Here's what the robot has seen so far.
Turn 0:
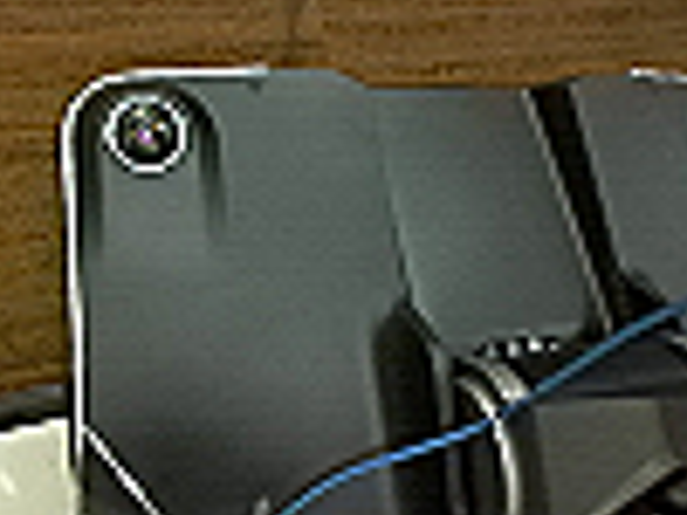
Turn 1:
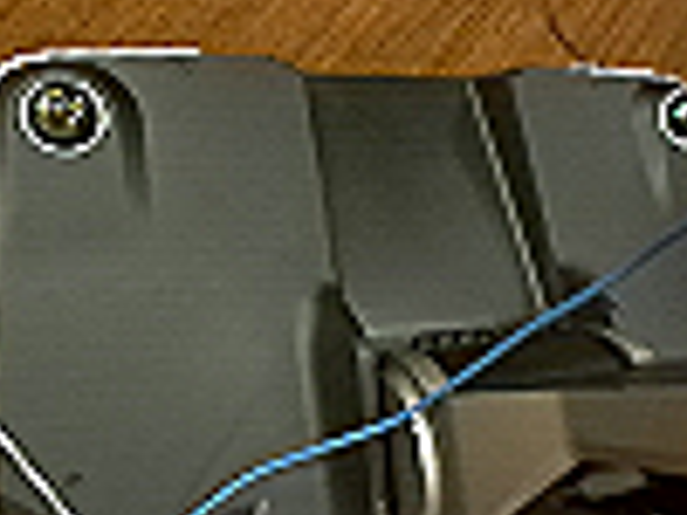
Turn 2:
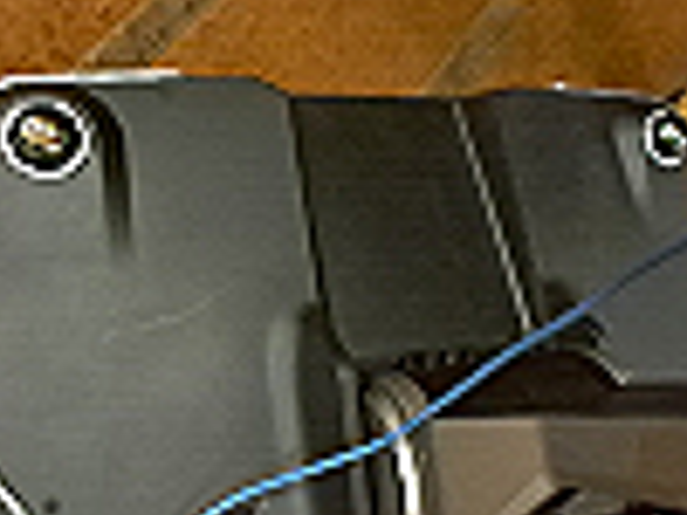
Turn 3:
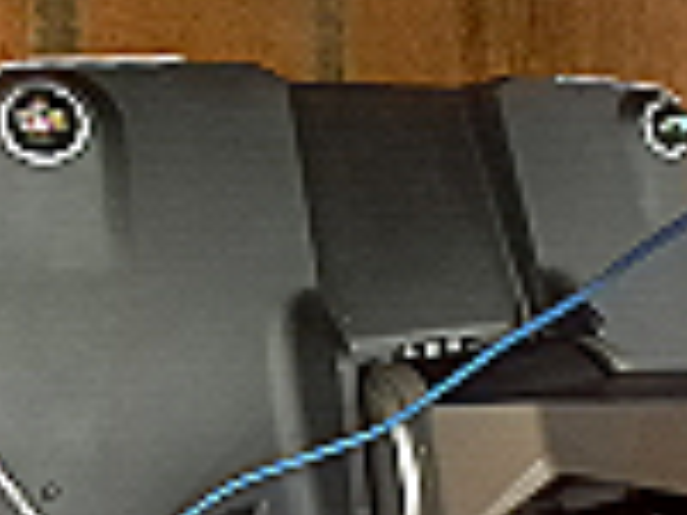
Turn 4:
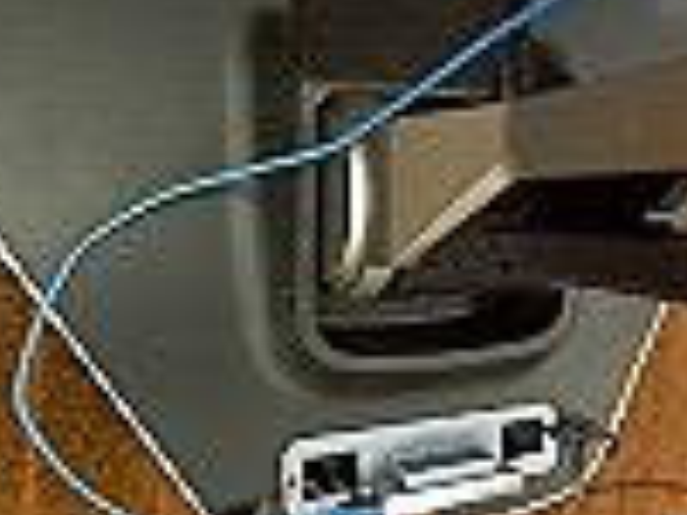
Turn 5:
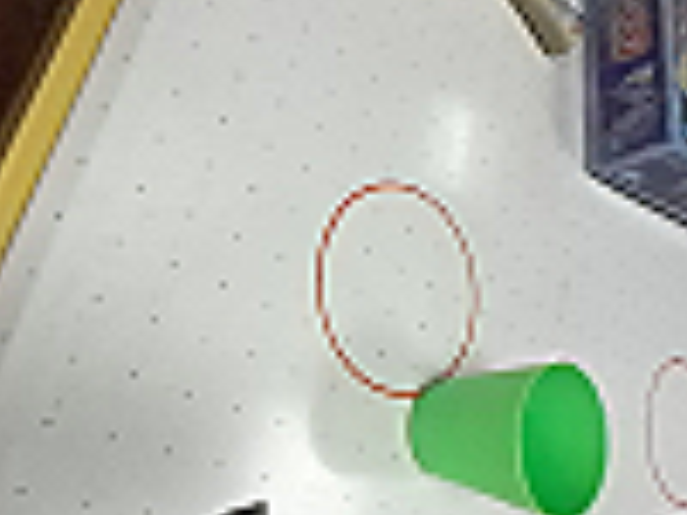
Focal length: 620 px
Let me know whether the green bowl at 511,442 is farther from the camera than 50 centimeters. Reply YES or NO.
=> NO.
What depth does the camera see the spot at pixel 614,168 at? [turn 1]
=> 55.0 centimeters.
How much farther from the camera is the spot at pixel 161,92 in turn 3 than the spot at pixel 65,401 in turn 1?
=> 7.7 centimeters.
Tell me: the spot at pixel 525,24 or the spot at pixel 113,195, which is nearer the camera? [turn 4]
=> The spot at pixel 113,195.
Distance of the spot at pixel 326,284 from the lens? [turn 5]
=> 33.3 centimeters.
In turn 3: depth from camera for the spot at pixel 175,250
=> 42.5 centimeters.
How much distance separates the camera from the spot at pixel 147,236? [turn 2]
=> 41.1 centimeters.
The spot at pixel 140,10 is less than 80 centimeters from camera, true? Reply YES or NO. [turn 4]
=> YES.
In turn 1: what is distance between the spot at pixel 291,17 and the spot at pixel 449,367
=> 55.9 centimeters.
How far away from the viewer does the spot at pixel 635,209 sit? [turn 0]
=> 52.7 centimeters.
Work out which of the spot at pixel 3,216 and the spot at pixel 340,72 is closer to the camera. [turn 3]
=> The spot at pixel 3,216.
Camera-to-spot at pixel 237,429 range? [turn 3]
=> 40.9 centimeters.
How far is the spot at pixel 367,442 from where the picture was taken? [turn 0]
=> 40.1 centimeters.
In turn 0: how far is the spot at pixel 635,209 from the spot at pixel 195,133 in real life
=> 36.5 centimeters.
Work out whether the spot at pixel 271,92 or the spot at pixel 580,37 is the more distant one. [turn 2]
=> The spot at pixel 580,37.
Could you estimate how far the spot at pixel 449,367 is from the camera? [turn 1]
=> 35.8 centimeters.
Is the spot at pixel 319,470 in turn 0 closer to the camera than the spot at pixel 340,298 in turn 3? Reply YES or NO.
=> YES.
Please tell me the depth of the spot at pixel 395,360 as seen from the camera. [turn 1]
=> 36.8 centimeters.
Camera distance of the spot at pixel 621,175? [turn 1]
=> 55.1 centimeters.
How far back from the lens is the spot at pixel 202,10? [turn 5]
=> 31.5 centimeters.
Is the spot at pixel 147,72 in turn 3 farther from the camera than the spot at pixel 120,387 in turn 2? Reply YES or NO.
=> YES.
